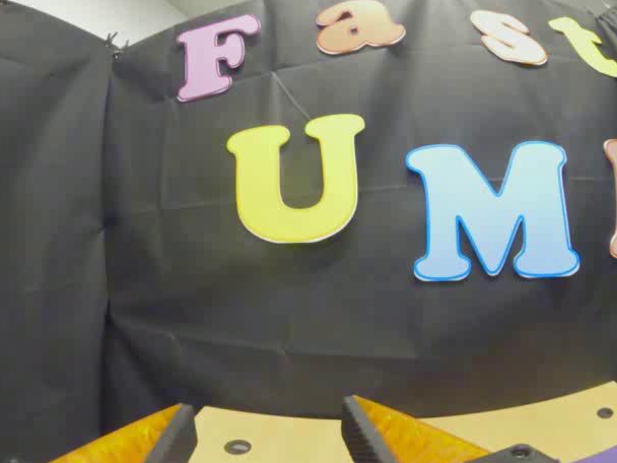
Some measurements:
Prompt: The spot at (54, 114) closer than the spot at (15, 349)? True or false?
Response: false

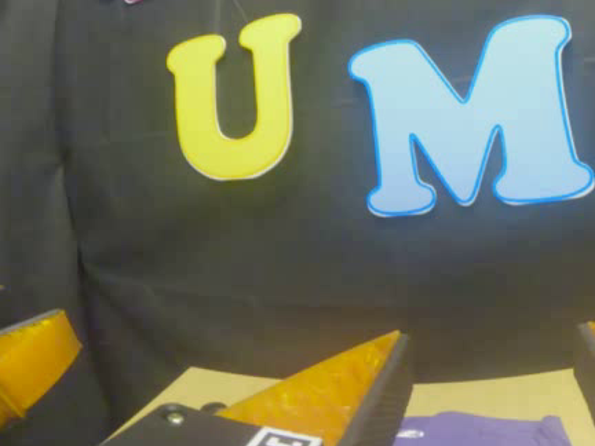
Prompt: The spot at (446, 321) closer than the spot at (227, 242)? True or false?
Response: true

